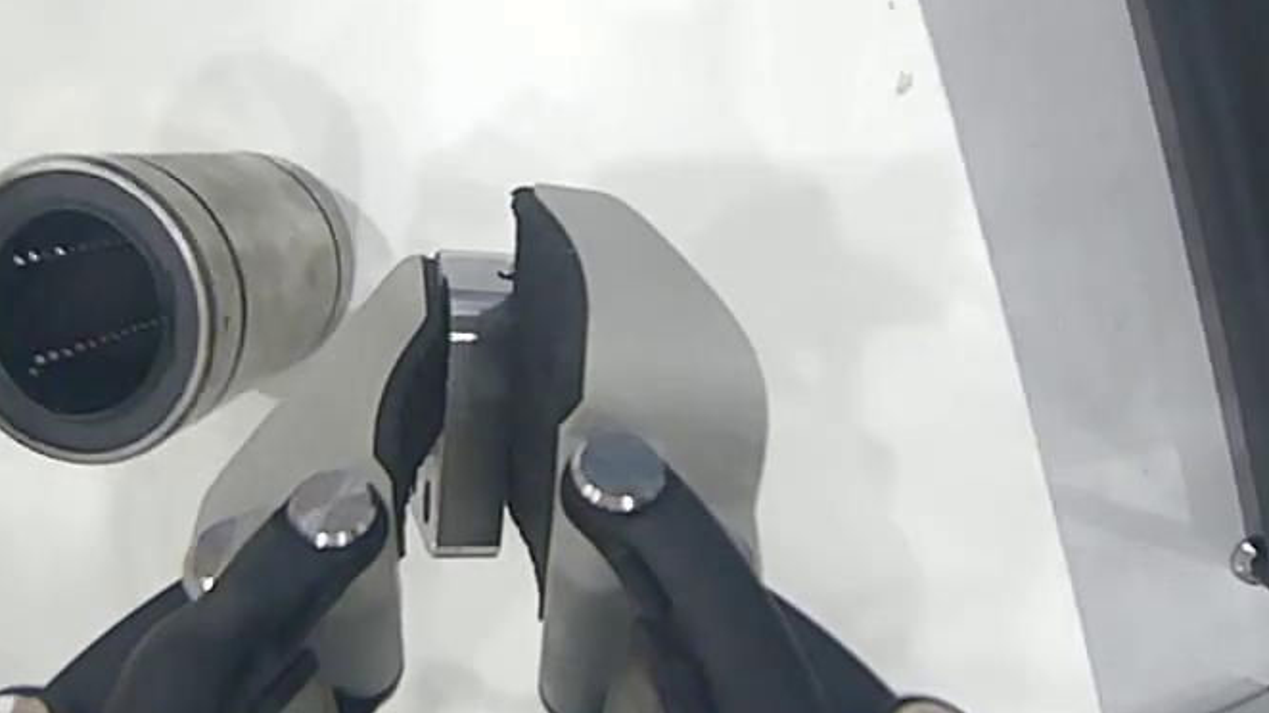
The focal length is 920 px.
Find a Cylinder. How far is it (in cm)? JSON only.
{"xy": [114, 298], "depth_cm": 17.8}
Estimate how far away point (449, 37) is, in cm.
19.9
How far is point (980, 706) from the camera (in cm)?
19.6
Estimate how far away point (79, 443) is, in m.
0.153
